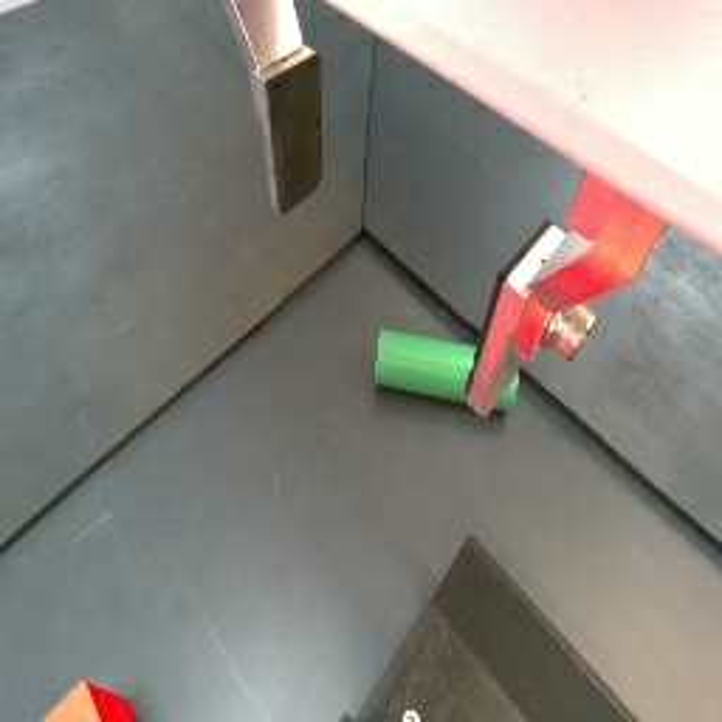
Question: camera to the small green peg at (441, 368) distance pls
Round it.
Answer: approximately 31 cm

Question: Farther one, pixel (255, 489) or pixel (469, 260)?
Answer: pixel (469, 260)

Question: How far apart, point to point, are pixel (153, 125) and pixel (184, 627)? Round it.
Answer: approximately 25 cm

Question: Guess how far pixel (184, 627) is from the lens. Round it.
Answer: approximately 26 cm

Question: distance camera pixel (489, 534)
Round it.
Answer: approximately 29 cm

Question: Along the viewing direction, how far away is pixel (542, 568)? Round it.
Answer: approximately 28 cm

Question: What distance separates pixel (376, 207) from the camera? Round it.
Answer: approximately 40 cm

